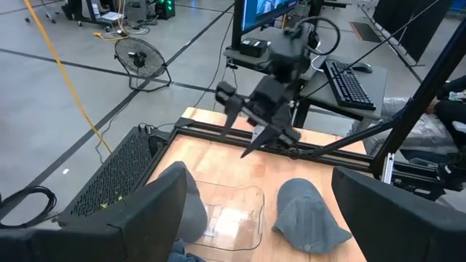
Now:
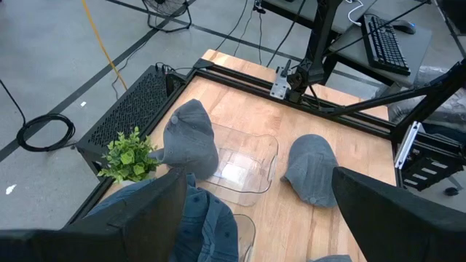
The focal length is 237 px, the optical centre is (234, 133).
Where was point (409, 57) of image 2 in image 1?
[371, 93]
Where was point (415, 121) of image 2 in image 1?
[389, 153]
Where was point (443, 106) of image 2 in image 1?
[414, 132]
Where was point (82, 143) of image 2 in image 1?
[64, 215]
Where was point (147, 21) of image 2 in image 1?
[128, 83]
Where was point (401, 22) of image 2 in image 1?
[359, 63]
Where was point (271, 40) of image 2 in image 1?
[246, 90]
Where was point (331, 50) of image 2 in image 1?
[302, 95]
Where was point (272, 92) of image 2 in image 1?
[253, 141]
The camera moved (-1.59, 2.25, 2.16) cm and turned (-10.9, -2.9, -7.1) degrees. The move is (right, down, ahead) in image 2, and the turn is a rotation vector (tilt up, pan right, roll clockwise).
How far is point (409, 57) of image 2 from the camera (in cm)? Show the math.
Same point in image 1: (371, 93)
Lens distortion: small
Without the rotation = (371, 93) rotated by (10.9, 2.9, 7.1) degrees = (402, 62)
Disparity in x = 402 − 409 = -7 px, too small to triangulate
Depth by eye ≈ 102.3 cm
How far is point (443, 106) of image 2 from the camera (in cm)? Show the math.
Same point in image 1: (414, 132)
Lens distortion: small
Without the rotation = (414, 132) rotated by (10.9, 2.9, 7.1) degrees = (437, 110)
Disparity in x = 437 − 443 = -6 px, too small to triangulate
Depth by eye ≈ 127.0 cm
